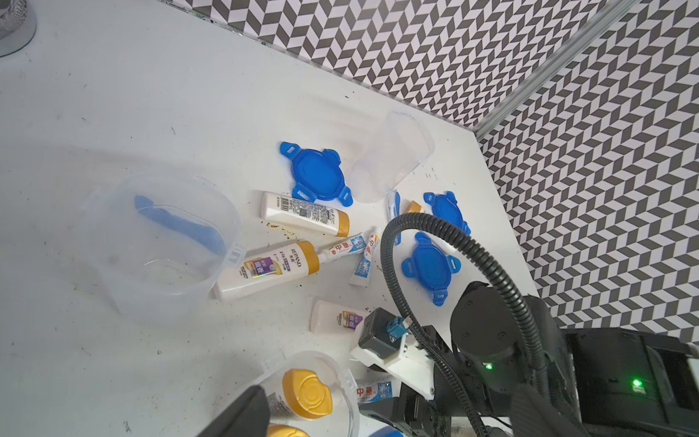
Q: For this image, determine the depth of the point at (x=555, y=47).
[A] 27.6 inches
[B] 14.1 inches
A: [A] 27.6 inches
Q: how far away is the point at (x=247, y=225) from the camera in this shot
[A] 7.0 inches
[B] 14.8 inches
[C] 31.6 inches
A: [B] 14.8 inches
Q: The point at (x=247, y=225) to the point at (x=432, y=88), how far?
[A] 10.9 inches
[B] 104.7 inches
[C] 23.2 inches
[D] 49.3 inches
A: [C] 23.2 inches
Q: I wonder if the point at (x=481, y=398) is further away from the camera than the point at (x=432, y=88).
[A] No
[B] Yes
A: [A] No
Q: Tell me how far into the scene the point at (x=486, y=97) sits, measured from the camera.
[A] 21.8 inches
[B] 31.4 inches
[C] 65.0 inches
[D] 45.1 inches
A: [B] 31.4 inches
Q: How far away from the viewer does the point at (x=665, y=284) sit?
[A] 37.6 inches
[B] 20.0 inches
A: [B] 20.0 inches
Q: For this image, determine the depth of the point at (x=283, y=254).
[A] 14.0 inches
[B] 24.5 inches
A: [A] 14.0 inches
Q: What is the distance between the point at (x=283, y=254) and the point at (x=486, y=97), measured point to point?
[A] 29.2 inches
[B] 15.2 inches
A: [A] 29.2 inches
